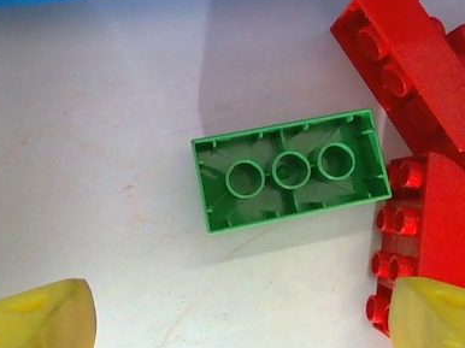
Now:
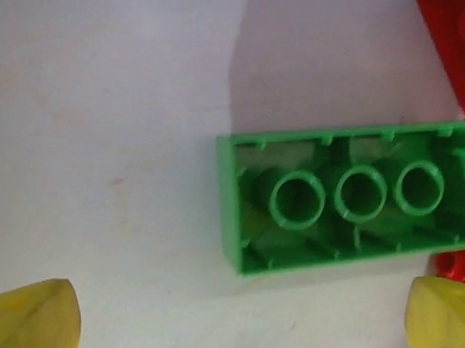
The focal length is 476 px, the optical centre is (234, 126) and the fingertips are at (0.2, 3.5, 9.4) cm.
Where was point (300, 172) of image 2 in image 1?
[246, 159]
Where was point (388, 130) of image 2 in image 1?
[304, 123]
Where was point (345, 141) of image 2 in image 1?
[278, 135]
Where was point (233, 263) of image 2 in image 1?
[207, 228]
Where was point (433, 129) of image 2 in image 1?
[338, 117]
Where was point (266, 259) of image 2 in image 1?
[227, 220]
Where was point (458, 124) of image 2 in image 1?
[358, 112]
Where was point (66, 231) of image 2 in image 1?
[96, 226]
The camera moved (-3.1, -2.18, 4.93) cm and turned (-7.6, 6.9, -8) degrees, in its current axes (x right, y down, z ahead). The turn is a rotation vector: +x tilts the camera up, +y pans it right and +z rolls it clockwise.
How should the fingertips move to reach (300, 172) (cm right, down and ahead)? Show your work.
In image 1: (246, 159)
Lens distortion: small
Without the rotation = (246, 159) rotated by (7.6, -6.9, 8) degrees = (188, 93)
Disparity in x = 188 - 300 = -112 px
Pixels from centre = 188 - 234 = -46 px
Depth = (focal length · move right - pixels from centre · move ahead) / disparity = (476 · (-3.1) - (-46) · 4.93) / (-112) = (-1475.6 - (-226.78)) / (-112) = -1248.82 / (-112) = 11.2 cm
Right of the camera = (x - centre x) · depth / focal length = (300 - 234) · 11.2 / 476 = 1.6 cm
Down from the camera = (y - centre y) · depth / focal length = (172 - 126) · 11.2 / 476 = 1.1 cm
Offset = (right, down, depth) - fingertips = (1.6, 1.1, 11.2) - (0.2, 3.5, 9.4) = (1.4, -2.4, 1.8) cm
Is that point where the fingertips would close? no
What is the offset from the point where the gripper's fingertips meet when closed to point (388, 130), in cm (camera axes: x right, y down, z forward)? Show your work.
In image 1: (304, 123)
Lens distortion: small
Without the rotation = (304, 123) rotated by (7.6, -6.9, 8) degrees = (251, 66)
Disparity in x = 251 - 388 = -137 px
Pixels from centre = 251 - 234 = 17 px
Depth = (focal length · move right - pixels from centre · move ahead) / disparity = (476 · (-3.1) - 17 · 4.93) / (-137) = (-1475.6 - 83.81) / (-137) = -1559.41 / (-137) = 11.4 cm
Right of the camera = (x - centre x) · depth / focal length = (388 - 234) · 11.4 / 476 = 3.7 cm
Down from the camera = (y - centre y) · depth / focal length = (130 - 126) · 11.4 / 476 = 0.1 cm
Offset = (right, down, depth) - fingertips = (3.7, 0.1, 11.4) - (0.2, 3.5, 9.4) = (3.5, -3.4, 2.0) cm
Is that point where the fingertips would close? no
